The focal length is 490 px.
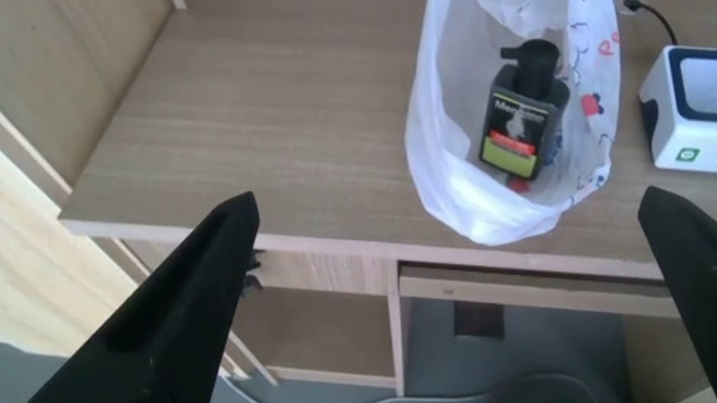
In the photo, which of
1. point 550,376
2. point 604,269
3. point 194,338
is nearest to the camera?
point 194,338

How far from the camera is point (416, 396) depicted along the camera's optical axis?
1.03 meters

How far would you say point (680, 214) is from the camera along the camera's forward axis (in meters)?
0.10

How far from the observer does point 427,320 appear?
3.693 feet

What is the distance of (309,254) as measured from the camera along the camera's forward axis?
0.51m

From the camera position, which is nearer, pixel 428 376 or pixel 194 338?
pixel 194 338

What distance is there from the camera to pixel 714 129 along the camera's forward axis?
430mm

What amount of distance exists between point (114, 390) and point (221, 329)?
0.103 ft

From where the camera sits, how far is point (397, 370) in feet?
2.88

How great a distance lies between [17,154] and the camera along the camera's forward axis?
1.558 feet

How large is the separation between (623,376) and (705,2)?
0.76 metres

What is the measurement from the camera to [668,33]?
1.948 feet

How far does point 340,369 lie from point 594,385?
1.781 feet

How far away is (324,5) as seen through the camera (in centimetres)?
66.2

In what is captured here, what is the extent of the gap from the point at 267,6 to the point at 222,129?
218 mm

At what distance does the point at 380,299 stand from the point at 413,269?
20.86 inches

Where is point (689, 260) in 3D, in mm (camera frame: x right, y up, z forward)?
(69, -12, 99)

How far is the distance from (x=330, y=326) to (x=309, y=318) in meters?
0.05

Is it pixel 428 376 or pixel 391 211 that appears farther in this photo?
pixel 428 376

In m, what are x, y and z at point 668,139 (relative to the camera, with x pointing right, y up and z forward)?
(0.287, 0.057, 0.447)

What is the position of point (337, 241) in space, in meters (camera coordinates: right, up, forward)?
(-0.019, -0.036, 0.446)

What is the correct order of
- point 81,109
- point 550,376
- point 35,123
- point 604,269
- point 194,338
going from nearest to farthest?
point 194,338 → point 604,269 → point 35,123 → point 81,109 → point 550,376

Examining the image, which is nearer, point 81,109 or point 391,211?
point 391,211
